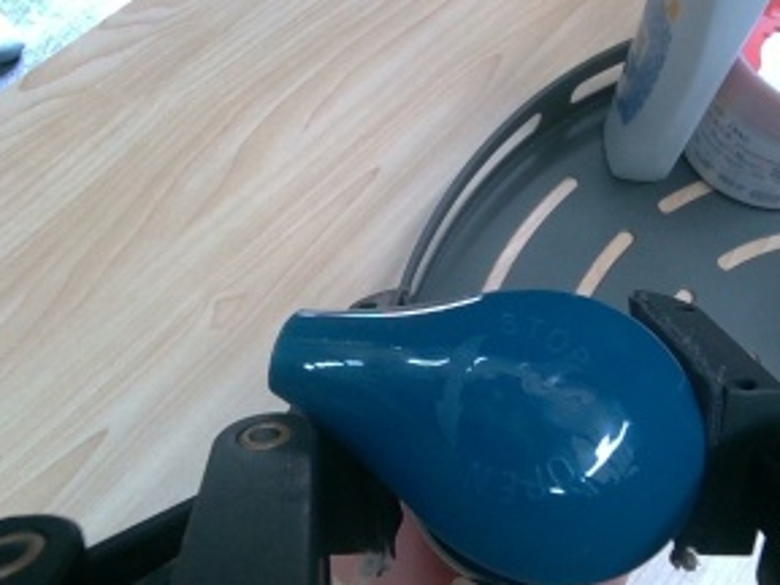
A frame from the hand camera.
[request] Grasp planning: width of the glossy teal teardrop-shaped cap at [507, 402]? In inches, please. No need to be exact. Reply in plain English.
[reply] For the glossy teal teardrop-shaped cap at [507, 402], the width is 2 in.
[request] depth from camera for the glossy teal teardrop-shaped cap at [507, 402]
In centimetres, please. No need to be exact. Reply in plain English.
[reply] The glossy teal teardrop-shaped cap at [507, 402] appears at a camera distance of 7 cm.
